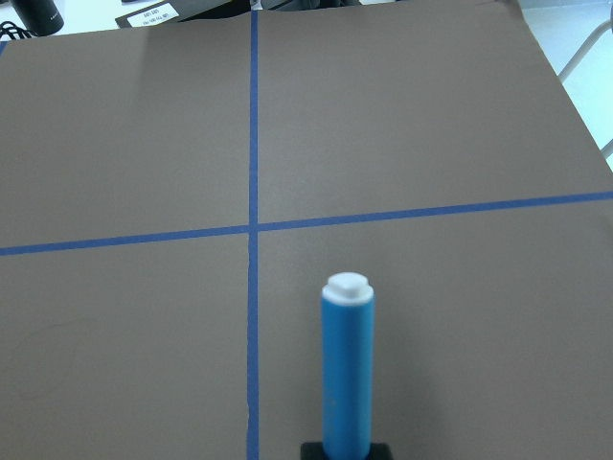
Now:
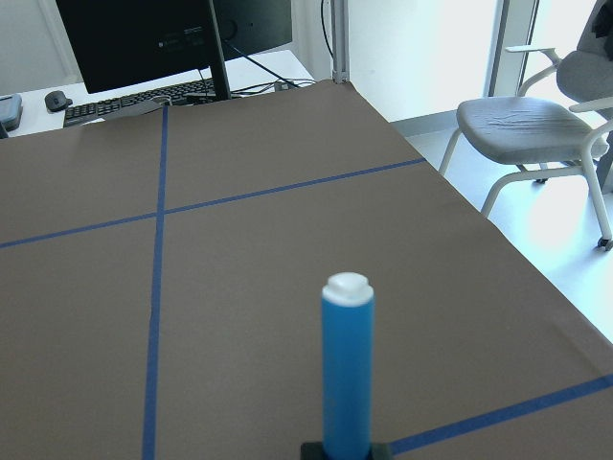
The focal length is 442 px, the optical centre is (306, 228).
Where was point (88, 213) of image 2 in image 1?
[162, 205]
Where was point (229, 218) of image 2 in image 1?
[342, 255]
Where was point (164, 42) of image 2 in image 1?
out of view
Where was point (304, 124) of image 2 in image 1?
[445, 78]
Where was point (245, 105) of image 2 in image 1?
[363, 24]
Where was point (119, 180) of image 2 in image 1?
[198, 148]
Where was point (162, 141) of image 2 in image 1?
[251, 79]
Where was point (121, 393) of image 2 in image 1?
out of view
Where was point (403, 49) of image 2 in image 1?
out of view
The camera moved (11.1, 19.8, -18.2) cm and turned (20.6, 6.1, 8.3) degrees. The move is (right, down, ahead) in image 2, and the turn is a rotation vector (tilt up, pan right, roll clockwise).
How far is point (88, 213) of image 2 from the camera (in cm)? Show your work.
In image 1: (162, 205)
Lens distortion: small
With the camera's turn undone = (162, 205) rotated by (-20.6, -6.1, -8.3) degrees = (108, 398)
Disparity in y = 398 - 213 = 185 px
Pixels from centre = 398 - 228 = 170 px
Depth = (focal length * move down - pixels from centre * move ahead) / disparity = (442 * 19.8 - 170 * (-18.2)) / 185 = (8751.6 - (-3094)) / 185 = 11845.6 / 185 = 64.0 cm
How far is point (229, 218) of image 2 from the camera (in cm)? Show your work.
In image 1: (342, 255)
Lens distortion: small
With the camera's turn undone = (342, 255) rotated by (-20.6, -6.1, -8.3) degrees = (312, 422)
Disparity in y = 422 - 218 = 204 px
Pixels from centre = 422 - 228 = 194 px
Depth = (focal length * move down - pixels from centre * move ahead) / disparity = (442 * 19.8 - 194 * (-18.2)) / 204 = (8751.6 - (-3530.8)) / 204 = 12282.4 / 204 = 60.2 cm
